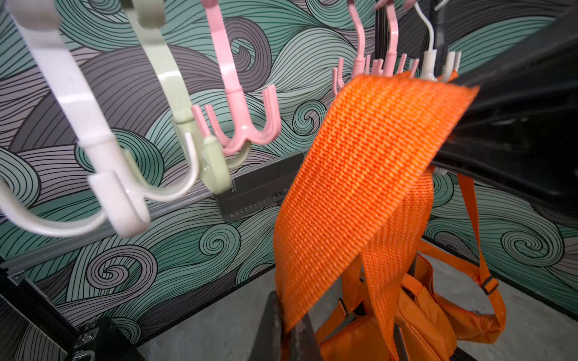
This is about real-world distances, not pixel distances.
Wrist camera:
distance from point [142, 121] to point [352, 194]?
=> 61.3 centimetres
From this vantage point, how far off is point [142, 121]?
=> About 51.7 centimetres.
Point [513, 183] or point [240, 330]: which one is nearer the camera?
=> Point [513, 183] is closer.
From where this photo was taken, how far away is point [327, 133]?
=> Roughly 7.1 centimetres.
